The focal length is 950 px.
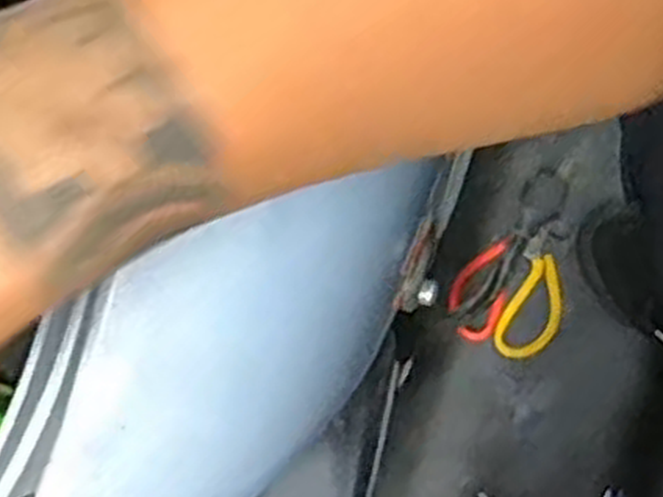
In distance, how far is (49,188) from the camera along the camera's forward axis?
0.194m

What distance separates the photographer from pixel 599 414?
2.886 feet

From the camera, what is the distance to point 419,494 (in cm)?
91.5

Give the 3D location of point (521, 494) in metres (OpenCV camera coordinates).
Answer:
(0.182, 0.236, 0.892)

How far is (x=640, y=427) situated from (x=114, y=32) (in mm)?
773

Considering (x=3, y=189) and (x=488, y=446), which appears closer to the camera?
(x=3, y=189)

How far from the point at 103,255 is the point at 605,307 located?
2.455 feet

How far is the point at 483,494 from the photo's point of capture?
902 mm

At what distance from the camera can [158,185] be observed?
0.201 m

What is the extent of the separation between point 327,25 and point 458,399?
0.752 metres

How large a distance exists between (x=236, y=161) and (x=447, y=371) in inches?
29.55

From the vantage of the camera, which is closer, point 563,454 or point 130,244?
point 130,244

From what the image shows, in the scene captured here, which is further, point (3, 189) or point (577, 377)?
point (577, 377)

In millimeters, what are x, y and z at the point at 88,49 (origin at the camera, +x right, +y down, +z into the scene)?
(-46, -39, 199)

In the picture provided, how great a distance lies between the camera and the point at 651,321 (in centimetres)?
83.1

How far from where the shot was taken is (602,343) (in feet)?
2.913

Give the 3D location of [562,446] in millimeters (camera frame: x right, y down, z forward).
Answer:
(221, 191, 889)

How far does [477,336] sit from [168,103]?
29.88 inches

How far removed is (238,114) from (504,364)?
75.8cm

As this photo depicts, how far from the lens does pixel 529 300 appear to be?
0.921m

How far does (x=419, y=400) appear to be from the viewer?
0.929 m
